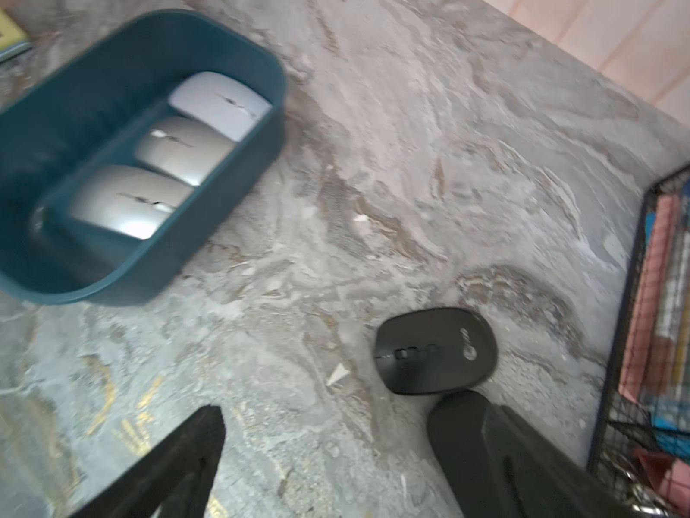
Question: Sliding a ruler held flat across the picture from its top edge downward, which of the silver computer mouse located at (181, 148) or the black mouse located at (434, 349) does the ruler reach first?
A: the black mouse
B: the silver computer mouse
Answer: B

Question: As the camera sees it, on which side, left or right, is the black mouse located at (434, 349) free to be touched without a sideways swipe also catching the silver computer mouse located at (181, 148)?
A: left
B: right
Answer: B

Question: With a barrier placed midway between the silver computer mouse located at (181, 148) and the black mouse located at (434, 349), which side of it in the image, right or left, would the arm reach to grab the black mouse located at (434, 349)?
A: right
B: left
Answer: A

